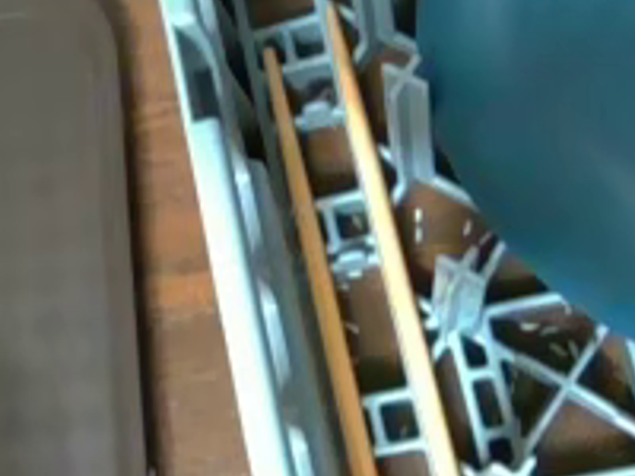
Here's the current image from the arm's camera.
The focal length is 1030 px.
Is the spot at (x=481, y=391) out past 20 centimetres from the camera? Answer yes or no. yes
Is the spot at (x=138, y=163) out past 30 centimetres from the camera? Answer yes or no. yes
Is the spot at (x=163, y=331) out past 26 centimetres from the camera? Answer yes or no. yes
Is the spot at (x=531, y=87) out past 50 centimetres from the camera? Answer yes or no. no
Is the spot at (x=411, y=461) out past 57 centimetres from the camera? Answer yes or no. no
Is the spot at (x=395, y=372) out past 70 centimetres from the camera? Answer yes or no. no
